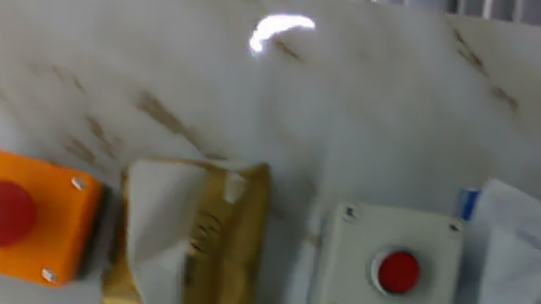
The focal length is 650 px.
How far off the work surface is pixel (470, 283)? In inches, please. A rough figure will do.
2 in
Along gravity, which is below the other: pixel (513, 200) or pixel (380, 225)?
pixel (513, 200)
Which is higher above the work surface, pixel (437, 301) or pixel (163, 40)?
pixel (437, 301)
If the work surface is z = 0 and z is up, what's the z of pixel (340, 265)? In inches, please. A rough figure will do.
3 in
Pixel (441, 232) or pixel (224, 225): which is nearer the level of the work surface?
pixel (224, 225)
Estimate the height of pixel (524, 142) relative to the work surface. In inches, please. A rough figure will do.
0 in
